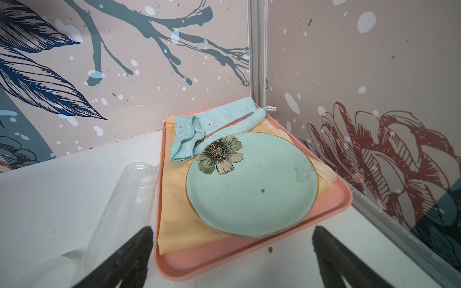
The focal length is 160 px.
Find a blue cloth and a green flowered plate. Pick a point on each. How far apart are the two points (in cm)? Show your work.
Blue cloth: at (194, 129), depth: about 38.2 cm
Green flowered plate: at (251, 187), depth: about 24.6 cm
Gap in the image plane: about 14.9 cm
Depth gap = 38.2 - 24.6 = 13.6 cm
Total distance = sqrt(gap in the image plane^2 + depth gap^2) = sqrt(14.9^2 + 13.6^2) = 20.2 cm
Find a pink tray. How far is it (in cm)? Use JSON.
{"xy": [224, 259], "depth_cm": 18.0}
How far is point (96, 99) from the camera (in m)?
0.398
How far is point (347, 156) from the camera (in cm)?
30.0
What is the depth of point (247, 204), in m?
0.224
